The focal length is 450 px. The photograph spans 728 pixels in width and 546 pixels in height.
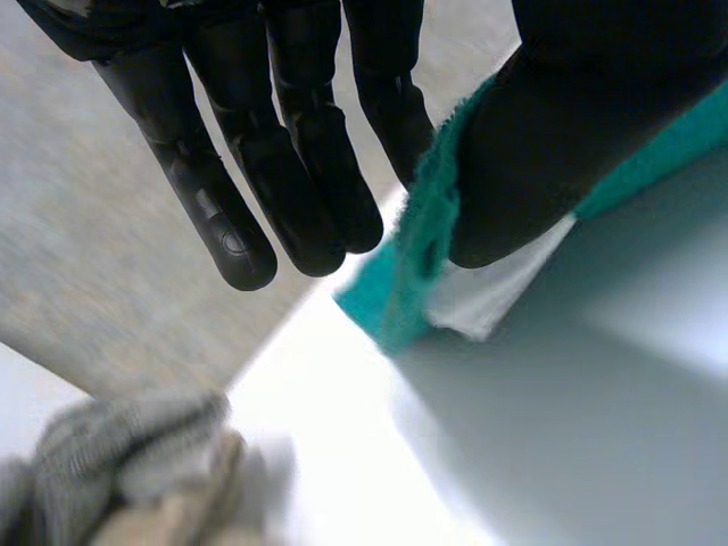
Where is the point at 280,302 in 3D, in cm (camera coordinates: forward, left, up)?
(61.7, 11.7, -3.5)

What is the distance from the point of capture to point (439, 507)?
0.183 meters

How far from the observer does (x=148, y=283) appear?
57.1 centimetres

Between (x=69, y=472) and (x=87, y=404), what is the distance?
0.393 feet

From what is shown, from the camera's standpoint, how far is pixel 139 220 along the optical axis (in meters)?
0.554

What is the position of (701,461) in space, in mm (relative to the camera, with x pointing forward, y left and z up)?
(124, -94, -52)

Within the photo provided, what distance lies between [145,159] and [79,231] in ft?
0.390

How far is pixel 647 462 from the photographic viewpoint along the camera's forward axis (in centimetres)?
13.4

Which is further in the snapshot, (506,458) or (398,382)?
(398,382)

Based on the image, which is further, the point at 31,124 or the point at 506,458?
the point at 31,124

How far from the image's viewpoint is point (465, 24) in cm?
60.6

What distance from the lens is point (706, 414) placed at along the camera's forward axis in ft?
0.429

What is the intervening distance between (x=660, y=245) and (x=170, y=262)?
538 mm

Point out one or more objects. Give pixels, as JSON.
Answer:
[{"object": "white label", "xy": [493, 297]}, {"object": "green towel", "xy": [412, 265]}]

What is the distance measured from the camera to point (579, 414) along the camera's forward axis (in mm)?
161

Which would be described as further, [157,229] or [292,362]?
[157,229]

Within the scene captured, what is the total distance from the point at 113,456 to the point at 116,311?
1.224 feet

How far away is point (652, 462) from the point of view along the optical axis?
0.436 ft
